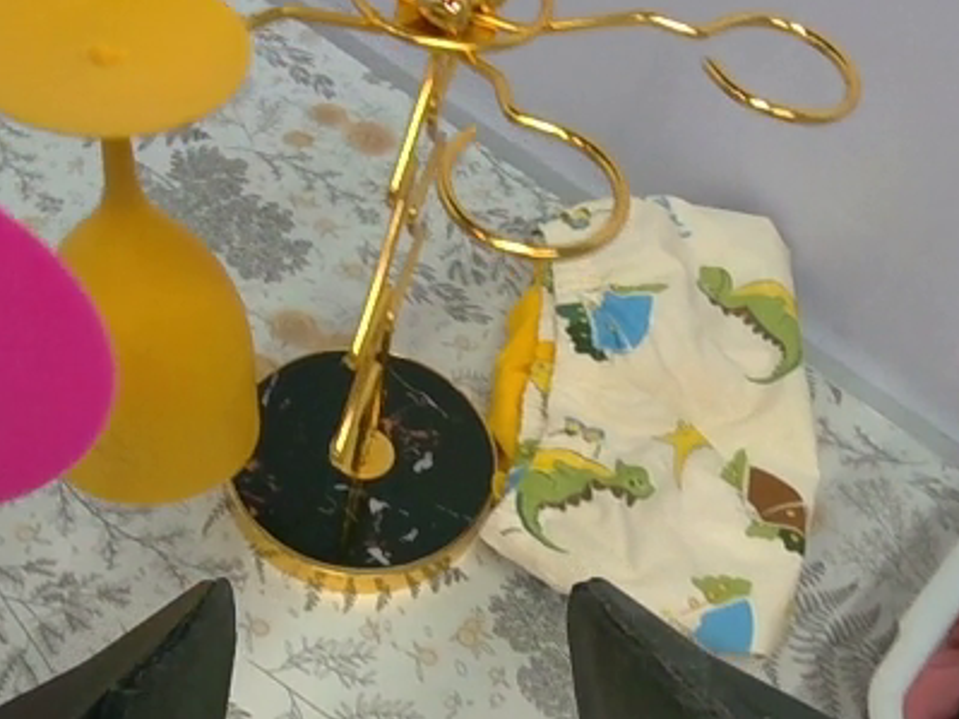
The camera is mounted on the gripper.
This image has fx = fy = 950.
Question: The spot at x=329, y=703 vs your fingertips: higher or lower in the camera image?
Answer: Lower

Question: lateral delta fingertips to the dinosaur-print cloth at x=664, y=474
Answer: Right 13.9 cm

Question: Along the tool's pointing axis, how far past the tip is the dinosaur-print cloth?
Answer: 24.9 cm

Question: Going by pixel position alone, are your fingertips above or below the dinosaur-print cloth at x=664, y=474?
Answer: Below

